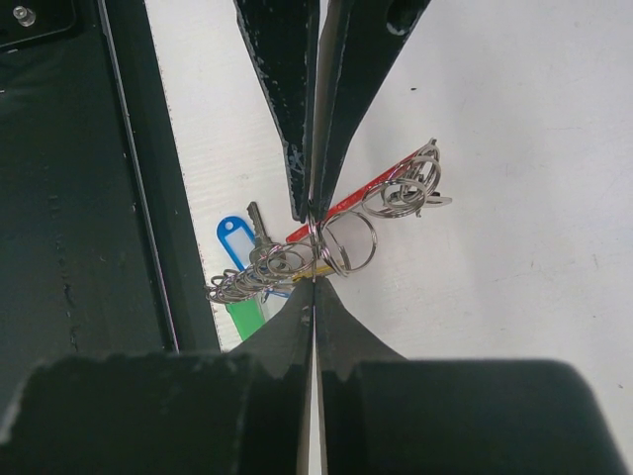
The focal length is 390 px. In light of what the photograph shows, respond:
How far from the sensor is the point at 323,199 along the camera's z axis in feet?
0.44

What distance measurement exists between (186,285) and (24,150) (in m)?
0.16

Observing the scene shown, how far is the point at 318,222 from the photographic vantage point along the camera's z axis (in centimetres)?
14.4

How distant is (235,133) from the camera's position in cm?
27.9

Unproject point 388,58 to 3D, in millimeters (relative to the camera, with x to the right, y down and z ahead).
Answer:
(18, -46, 96)

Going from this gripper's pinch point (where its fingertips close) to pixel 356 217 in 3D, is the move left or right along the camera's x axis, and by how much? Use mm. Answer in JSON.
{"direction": "right", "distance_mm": 29}

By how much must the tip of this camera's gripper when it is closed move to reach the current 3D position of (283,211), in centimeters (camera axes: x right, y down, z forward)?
(-2.3, -4.0, 12.4)

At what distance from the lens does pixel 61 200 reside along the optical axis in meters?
0.28

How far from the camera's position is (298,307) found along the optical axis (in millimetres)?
111

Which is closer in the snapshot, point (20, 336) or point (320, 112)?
point (320, 112)

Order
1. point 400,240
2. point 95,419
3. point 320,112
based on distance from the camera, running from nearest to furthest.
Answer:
1. point 95,419
2. point 320,112
3. point 400,240

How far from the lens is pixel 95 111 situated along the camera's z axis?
0.927 ft

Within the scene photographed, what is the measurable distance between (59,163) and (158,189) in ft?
0.24

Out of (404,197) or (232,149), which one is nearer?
(404,197)

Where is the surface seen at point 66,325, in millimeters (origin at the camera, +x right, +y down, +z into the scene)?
(-177, 58, 270)

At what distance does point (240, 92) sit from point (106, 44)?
4.37 inches

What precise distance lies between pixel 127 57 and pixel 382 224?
229 mm

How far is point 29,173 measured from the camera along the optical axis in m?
0.28

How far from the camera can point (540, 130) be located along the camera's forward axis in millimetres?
271

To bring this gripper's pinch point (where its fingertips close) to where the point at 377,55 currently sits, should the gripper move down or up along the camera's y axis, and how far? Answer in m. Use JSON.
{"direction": "up", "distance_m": 0.064}

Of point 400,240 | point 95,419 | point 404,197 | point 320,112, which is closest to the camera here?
point 95,419

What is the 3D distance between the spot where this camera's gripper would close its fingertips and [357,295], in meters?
0.12

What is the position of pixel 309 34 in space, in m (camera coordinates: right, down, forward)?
(-0.002, -0.049, 0.090)

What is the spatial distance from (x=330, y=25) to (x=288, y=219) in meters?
0.18

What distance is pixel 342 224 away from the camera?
10.69 inches

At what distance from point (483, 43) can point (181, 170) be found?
23.8cm
